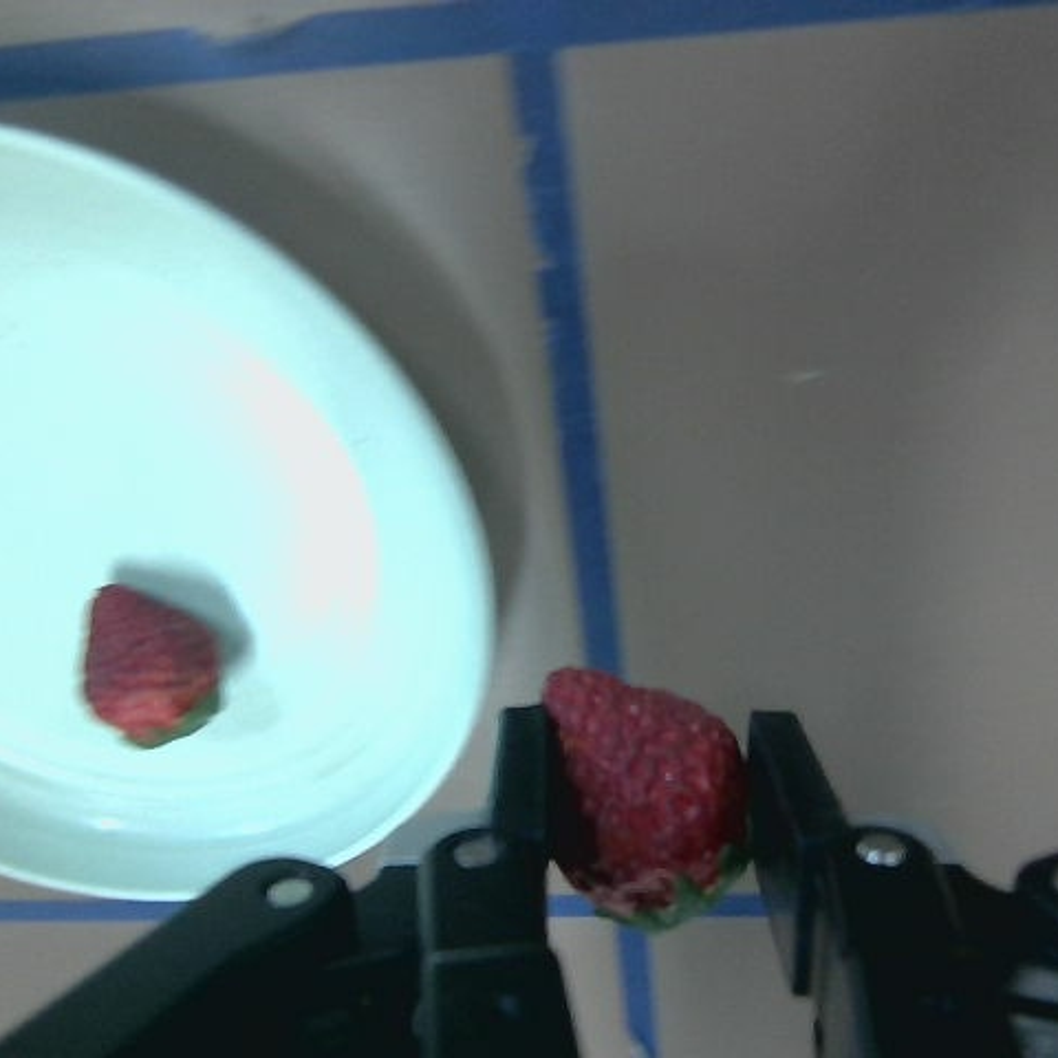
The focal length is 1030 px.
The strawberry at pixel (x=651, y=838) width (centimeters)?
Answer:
2.3 cm
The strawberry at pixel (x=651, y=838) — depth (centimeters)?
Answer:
13.5 cm
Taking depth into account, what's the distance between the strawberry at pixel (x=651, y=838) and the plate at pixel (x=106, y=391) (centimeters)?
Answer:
15.8 cm
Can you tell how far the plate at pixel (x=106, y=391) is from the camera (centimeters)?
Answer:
22.2 cm
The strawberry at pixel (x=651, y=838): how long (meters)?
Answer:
0.033 m
